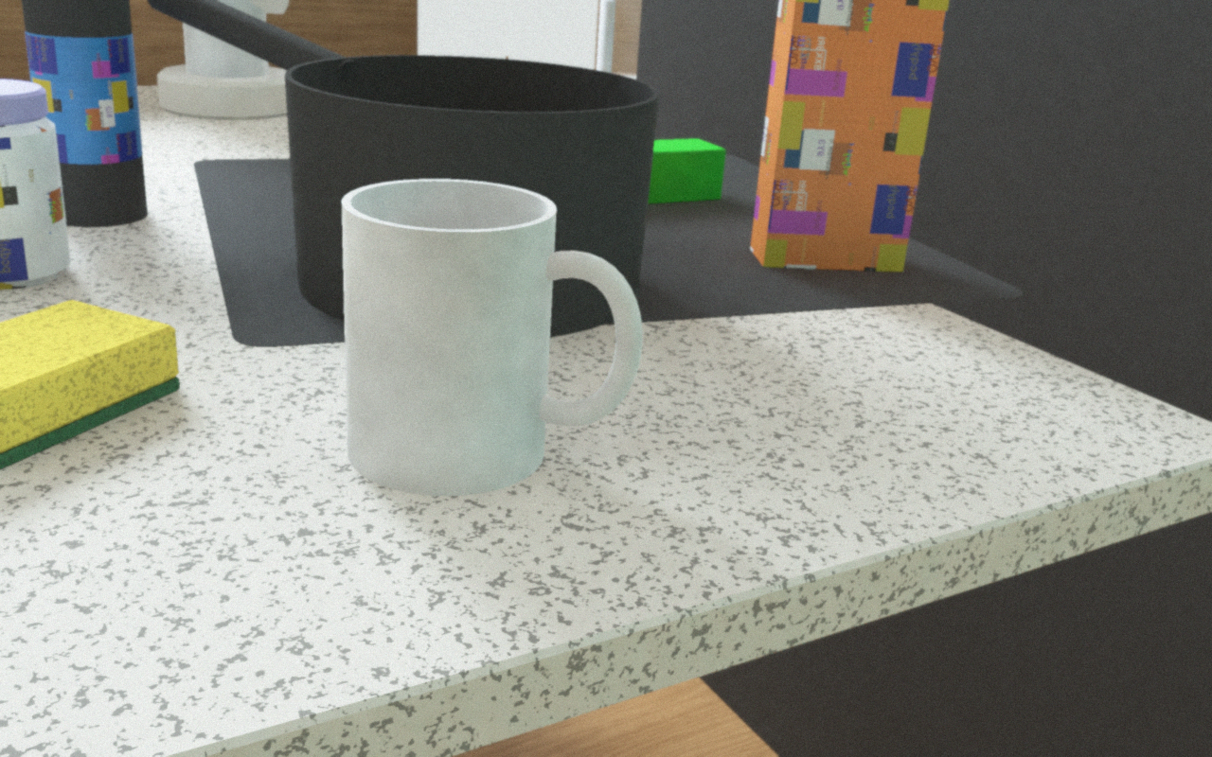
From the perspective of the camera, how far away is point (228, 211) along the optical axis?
779 mm

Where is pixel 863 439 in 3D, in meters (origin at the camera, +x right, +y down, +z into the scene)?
(0.112, 0.027, 0.504)

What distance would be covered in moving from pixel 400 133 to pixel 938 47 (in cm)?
34.4

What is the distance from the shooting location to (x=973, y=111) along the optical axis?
1.057 metres

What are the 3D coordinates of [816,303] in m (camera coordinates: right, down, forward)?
(0.123, -0.044, 0.677)

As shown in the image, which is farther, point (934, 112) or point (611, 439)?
point (934, 112)

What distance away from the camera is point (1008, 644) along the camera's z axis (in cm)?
111.1

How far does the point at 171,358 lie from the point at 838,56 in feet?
1.383

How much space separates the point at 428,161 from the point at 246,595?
0.251 meters

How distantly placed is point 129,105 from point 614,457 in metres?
0.437

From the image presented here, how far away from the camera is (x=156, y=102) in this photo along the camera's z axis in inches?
44.58

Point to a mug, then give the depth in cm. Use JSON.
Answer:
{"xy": [462, 334], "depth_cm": 40.8}

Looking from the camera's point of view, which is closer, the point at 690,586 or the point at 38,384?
the point at 690,586

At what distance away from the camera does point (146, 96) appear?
1157mm

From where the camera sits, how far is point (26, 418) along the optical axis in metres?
0.432

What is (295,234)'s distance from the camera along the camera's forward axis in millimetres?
626

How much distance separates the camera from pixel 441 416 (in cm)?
41.9

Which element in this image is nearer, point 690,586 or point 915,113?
point 690,586
